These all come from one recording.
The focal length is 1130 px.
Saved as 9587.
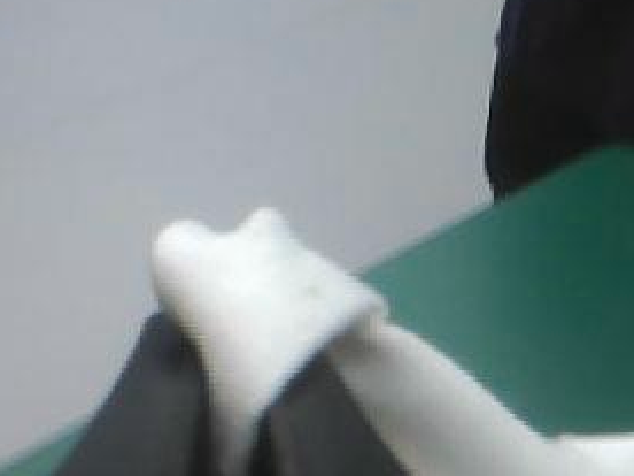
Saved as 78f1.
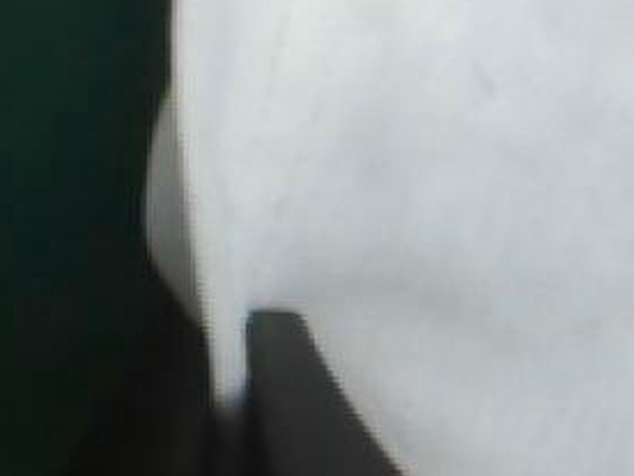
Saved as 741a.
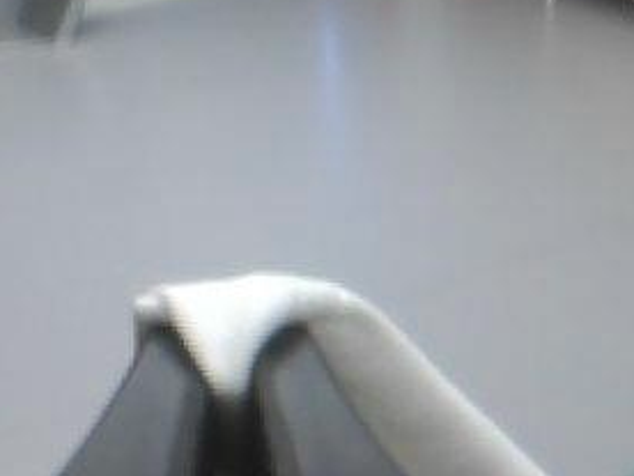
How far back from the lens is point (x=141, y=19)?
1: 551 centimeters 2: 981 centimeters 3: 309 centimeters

1: 551 centimeters

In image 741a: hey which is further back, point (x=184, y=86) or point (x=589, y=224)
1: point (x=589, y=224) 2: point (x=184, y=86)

2: point (x=184, y=86)

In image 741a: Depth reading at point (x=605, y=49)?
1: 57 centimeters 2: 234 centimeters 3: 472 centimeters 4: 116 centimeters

3: 472 centimeters

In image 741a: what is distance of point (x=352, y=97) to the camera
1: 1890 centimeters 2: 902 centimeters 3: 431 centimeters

3: 431 centimeters

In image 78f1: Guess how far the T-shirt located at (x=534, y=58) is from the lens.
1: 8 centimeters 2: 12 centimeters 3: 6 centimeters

2: 12 centimeters

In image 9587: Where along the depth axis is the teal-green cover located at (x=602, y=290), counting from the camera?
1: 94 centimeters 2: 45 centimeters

1: 94 centimeters

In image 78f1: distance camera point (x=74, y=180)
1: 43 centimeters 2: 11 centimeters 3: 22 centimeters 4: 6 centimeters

2: 11 centimeters

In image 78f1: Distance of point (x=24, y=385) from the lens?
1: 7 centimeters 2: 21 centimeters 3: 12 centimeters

3: 12 centimeters

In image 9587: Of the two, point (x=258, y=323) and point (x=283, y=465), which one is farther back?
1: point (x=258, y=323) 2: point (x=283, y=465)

1: point (x=258, y=323)

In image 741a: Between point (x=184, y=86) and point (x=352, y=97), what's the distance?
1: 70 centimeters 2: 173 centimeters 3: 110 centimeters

1: 70 centimeters

